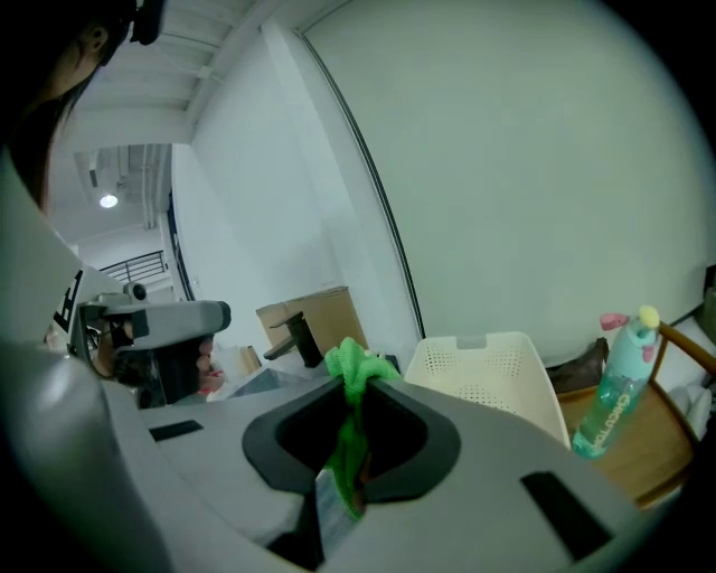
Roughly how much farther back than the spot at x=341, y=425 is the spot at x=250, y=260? Roughly 63.4 centimeters
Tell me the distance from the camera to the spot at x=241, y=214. Roughly 67.3 centimeters
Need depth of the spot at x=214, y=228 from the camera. Roughly 86.7 centimeters
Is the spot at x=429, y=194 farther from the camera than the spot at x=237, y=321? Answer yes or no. No
